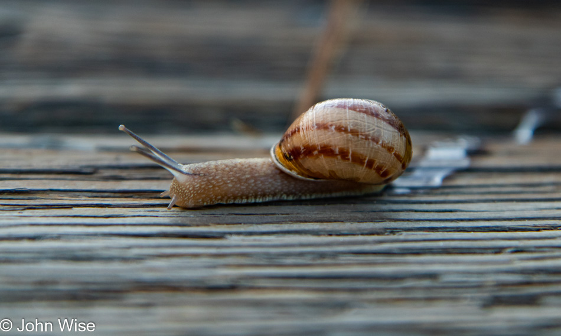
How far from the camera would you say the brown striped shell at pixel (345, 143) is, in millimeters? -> 76 mm
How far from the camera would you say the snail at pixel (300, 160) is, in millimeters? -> 80 mm
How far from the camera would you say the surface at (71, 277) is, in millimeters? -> 55 mm
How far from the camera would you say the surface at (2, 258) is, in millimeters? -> 57 mm
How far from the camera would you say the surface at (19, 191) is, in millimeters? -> 70 mm
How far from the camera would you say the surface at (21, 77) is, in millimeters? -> 99 mm
